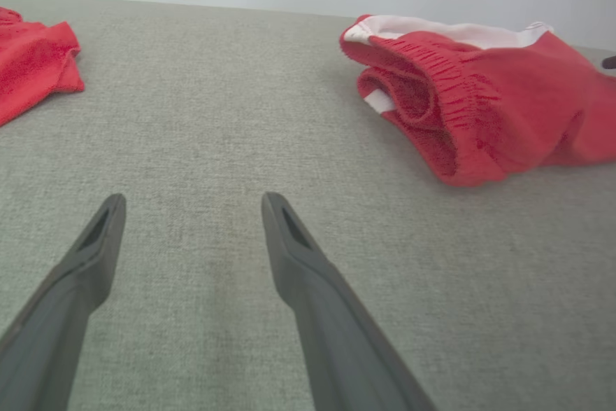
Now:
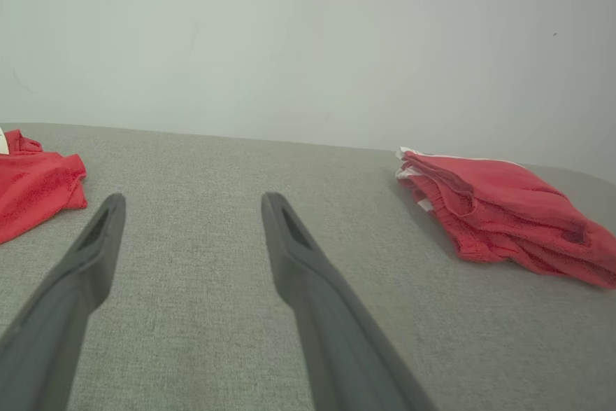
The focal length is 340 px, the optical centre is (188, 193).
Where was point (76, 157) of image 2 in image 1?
[65, 26]
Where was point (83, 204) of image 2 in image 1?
[79, 86]
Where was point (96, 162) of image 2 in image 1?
[93, 36]
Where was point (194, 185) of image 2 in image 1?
[218, 61]
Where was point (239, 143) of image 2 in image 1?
[270, 13]
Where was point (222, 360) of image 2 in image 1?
[269, 276]
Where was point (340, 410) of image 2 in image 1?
on the gripper
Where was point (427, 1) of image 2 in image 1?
out of view
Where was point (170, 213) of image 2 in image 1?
[191, 96]
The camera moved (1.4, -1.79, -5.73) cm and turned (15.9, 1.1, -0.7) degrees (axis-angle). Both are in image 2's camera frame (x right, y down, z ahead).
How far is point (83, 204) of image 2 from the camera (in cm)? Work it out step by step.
In image 1: (79, 86)
Lens distortion: small
Without the rotation = (79, 86) rotated by (-15.9, -1.1, 0.7) degrees = (78, 182)
Disparity in y = 182 − 204 = -22 px
Pixels from centre = 182 − 193 = -11 px
Depth = (focal length × move down − pixels from centre × move ahead) ÷ disparity = (340 × (-1.79) − (-11) × (-5.73)) ÷ (-22) = (-608.6 − 63.03) ÷ (-22) = -671.63 ÷ (-22) = 30.5 cm
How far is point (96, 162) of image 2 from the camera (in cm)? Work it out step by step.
In image 1: (93, 36)
Lens distortion: small
Without the rotation = (93, 36) rotated by (-15.9, -1.1, 0.7) degrees = (95, 138)
Disparity in y = 138 − 162 = -24 px
Pixels from centre = 138 − 193 = -55 px
Depth = (focal length × move down − pixels from centre × move ahead) ÷ disparity = (340 × (-1.79) − (-55) × (-5.73)) ÷ (-24) = (-608.6 − 315.15) ÷ (-24) = -923.75 ÷ (-24) = 38.5 cm
